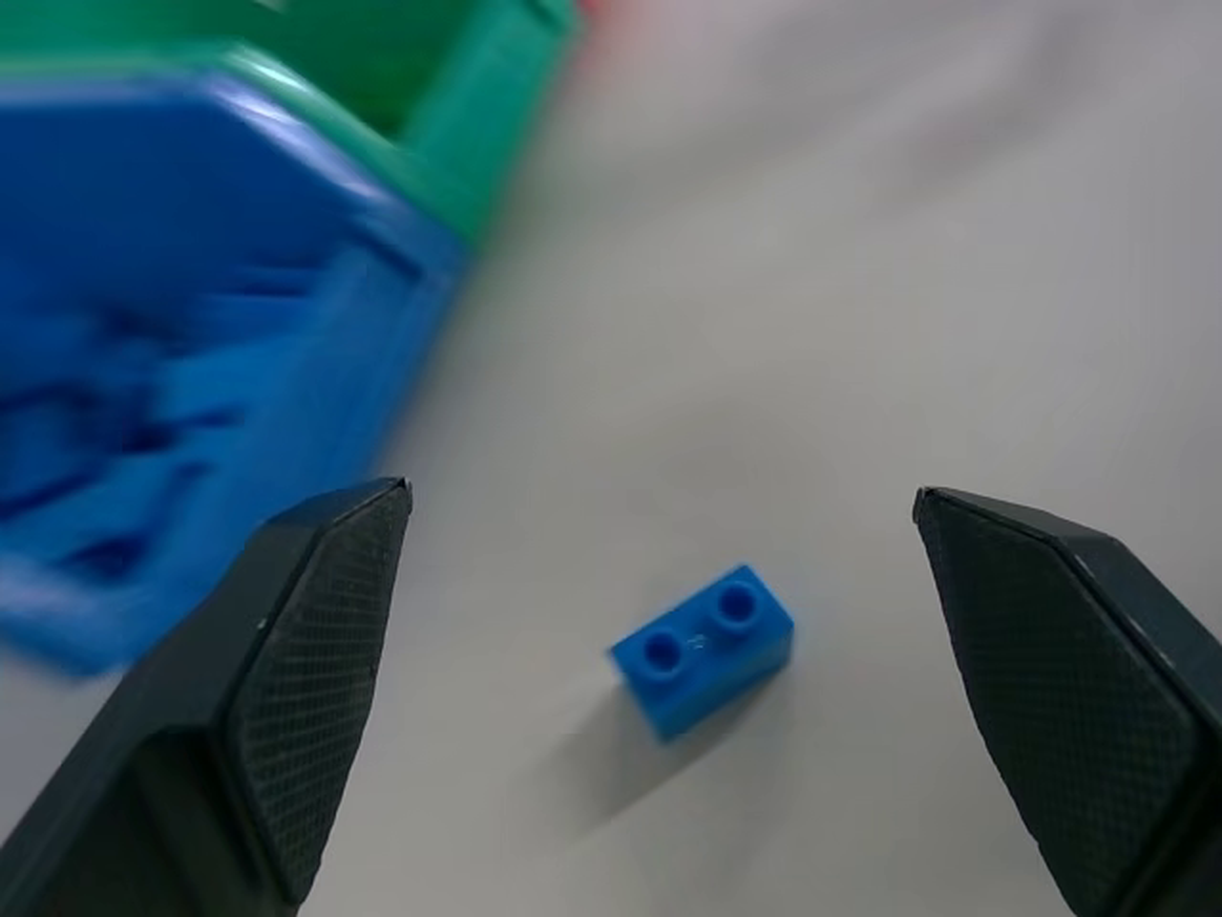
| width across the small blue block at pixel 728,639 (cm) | 2.1 |
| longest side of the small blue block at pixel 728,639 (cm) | 3.2 |
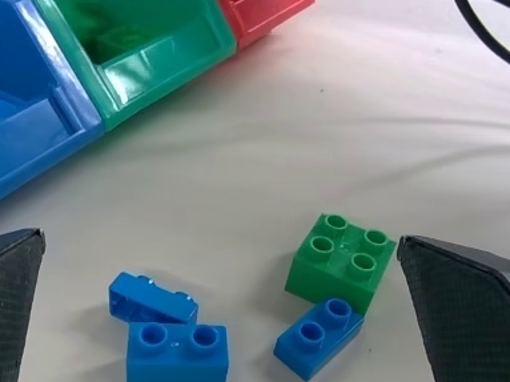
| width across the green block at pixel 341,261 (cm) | 3.2 |
